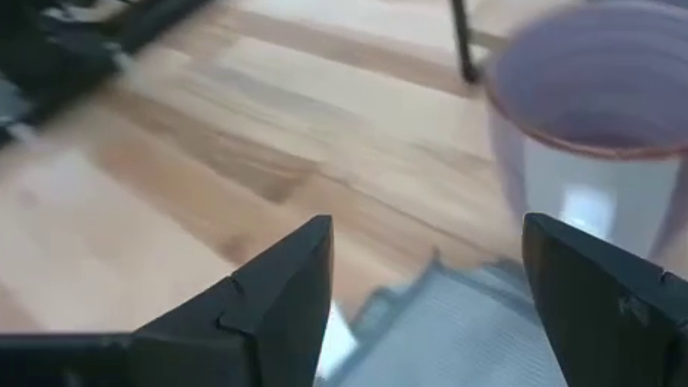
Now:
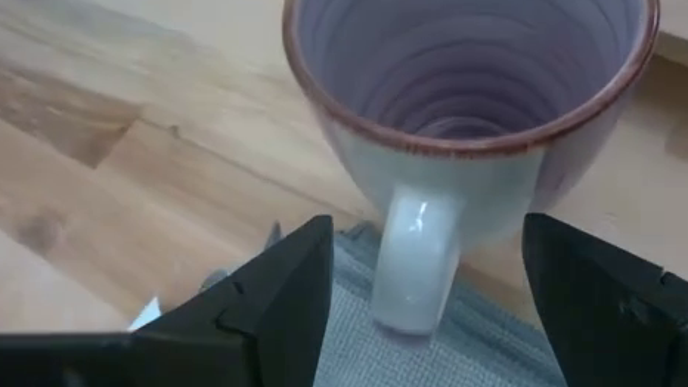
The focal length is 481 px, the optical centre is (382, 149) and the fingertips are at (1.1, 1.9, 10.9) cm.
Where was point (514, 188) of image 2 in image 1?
[655, 192]
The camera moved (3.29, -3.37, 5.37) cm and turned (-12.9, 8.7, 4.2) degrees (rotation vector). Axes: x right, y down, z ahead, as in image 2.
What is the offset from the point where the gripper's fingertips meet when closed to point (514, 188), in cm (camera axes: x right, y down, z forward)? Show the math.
In image 1: (655, 192)
Lens distortion: small
Corrected for the turn = (655, 192) rotated by (12.9, -8.7, -4.2) degrees = (566, 67)
Disparity in y = 67 − 188 = -121 px
Pixels from centre = 67 − 149 = -82 px
Depth = (focal length × move down − pixels from centre × move ahead) ÷ disparity = (481 × (-3.37) − (-82) × 5.37) ÷ (-121) = (-1620.97 − (-440.34)) ÷ (-121) = -1180.63 ÷ (-121) = 9.8 cm
Right of the camera = (x − centre x) × depth ÷ focal length = (514 − 382) × 9.8 ÷ 481 = 2.7 cm
Down from the camera = (y − centre y) × depth ÷ focal length = (188 − 149) × 9.8 ÷ 481 = 0.8 cm
Offset = (right, down, depth) − fingertips = (2.7, 0.8, 9.8) − (1.1, 1.9, 10.9) = (1.6, -1.1, -1.1) cm
Between the fingers? maybe
